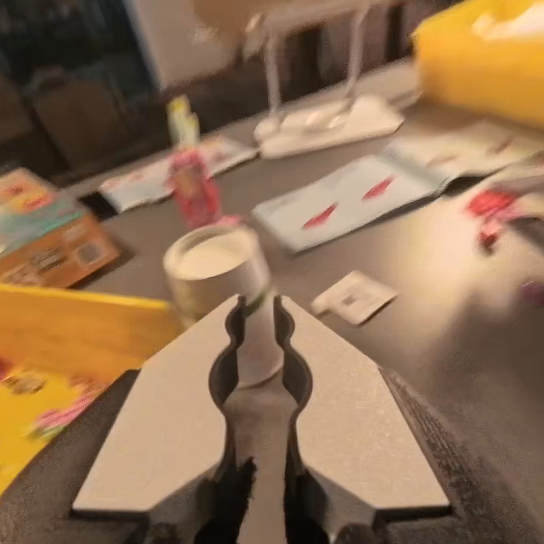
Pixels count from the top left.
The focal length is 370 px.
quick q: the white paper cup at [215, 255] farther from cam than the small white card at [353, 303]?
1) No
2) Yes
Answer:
1
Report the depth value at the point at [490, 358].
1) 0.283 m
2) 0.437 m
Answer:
1
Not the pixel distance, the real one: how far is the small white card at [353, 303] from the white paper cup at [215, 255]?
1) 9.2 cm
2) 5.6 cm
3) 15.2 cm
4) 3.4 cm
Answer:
3
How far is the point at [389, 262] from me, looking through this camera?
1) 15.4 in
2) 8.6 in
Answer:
1
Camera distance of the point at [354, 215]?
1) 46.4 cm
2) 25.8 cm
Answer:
1
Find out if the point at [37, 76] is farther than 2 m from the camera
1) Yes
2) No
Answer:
1
